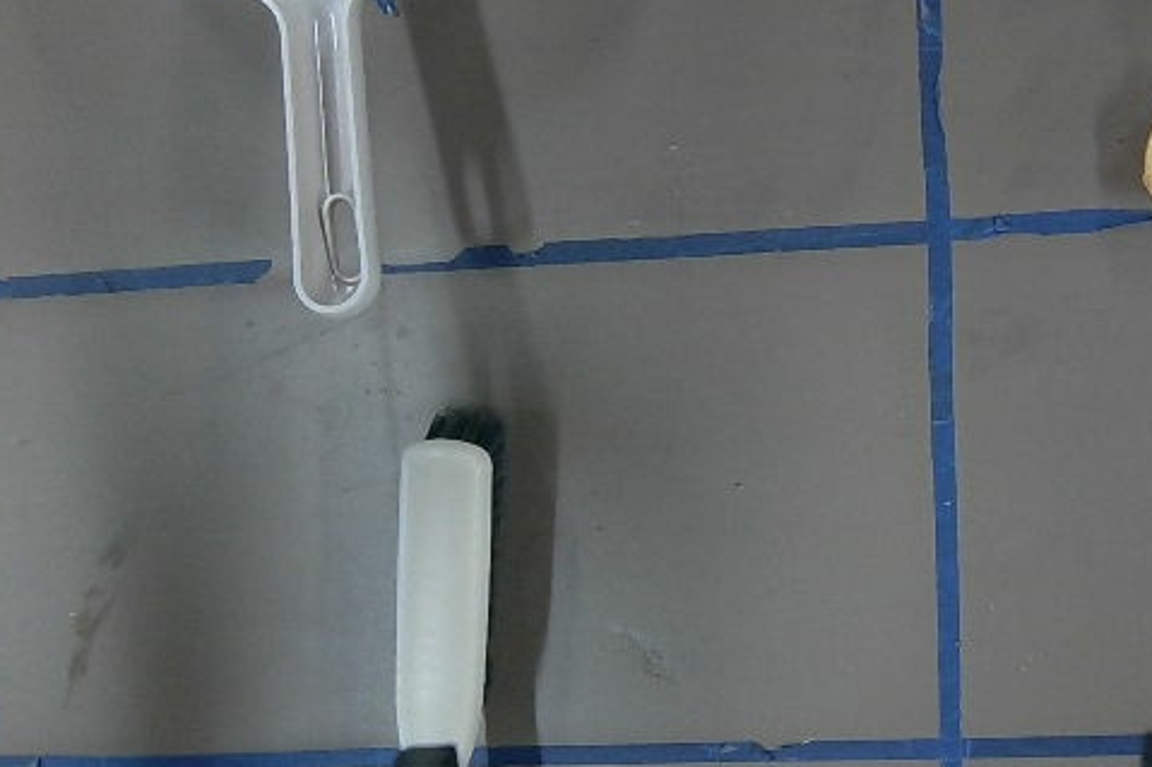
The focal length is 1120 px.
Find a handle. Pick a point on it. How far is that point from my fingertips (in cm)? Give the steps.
Where the fingertips would meet: pixel (791, 765), depth: about 16.0 cm
Handle: pixel (328, 169), depth: about 42.7 cm
Ahead = object depth - fingertip depth = 42.7 - 16.0 = 26.7 cm
Right of the fingertips: about -15.7 cm
Down from the fingertips: about -13.2 cm
Distance = sqrt(ahead^2 + right^2 + down^2) = sqrt(26.7^2 + (-15.7)^2 + (-13.2)^2) = 33.7 cm
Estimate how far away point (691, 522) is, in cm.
51.2
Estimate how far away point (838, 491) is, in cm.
50.5
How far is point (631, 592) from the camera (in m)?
0.519
